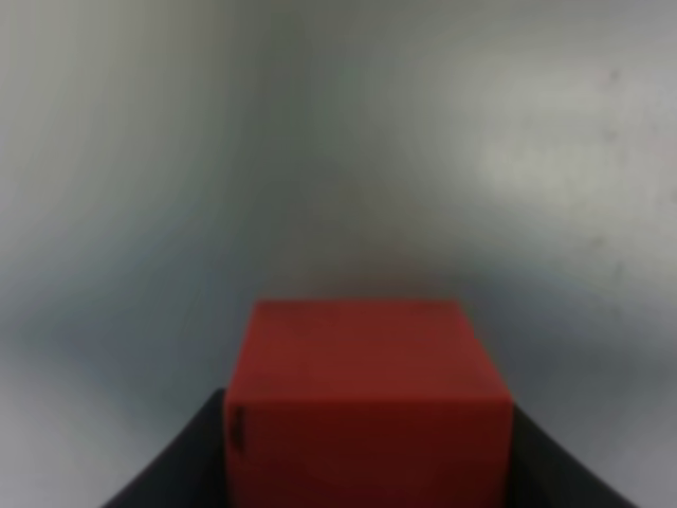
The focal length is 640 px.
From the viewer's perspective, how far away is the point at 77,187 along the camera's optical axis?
157 mm

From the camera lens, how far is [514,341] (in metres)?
0.152

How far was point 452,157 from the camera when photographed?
0.142 m

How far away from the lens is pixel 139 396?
0.173 m

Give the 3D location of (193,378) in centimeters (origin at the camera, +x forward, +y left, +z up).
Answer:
(16.9, 3.8, -3.3)

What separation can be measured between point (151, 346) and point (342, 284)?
5.4cm

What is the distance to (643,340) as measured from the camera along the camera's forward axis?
14.8 centimetres

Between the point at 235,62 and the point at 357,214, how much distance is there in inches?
1.70

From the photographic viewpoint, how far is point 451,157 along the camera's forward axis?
0.142m

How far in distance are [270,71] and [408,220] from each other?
0.149ft

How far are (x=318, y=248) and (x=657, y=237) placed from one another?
75 millimetres

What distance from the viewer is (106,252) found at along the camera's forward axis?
16.2cm

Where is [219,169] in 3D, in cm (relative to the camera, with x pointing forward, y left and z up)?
(15.1, 2.8, 1.9)

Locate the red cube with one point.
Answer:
(365, 392)

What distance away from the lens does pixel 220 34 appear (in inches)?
5.53

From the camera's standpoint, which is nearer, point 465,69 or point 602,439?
point 465,69
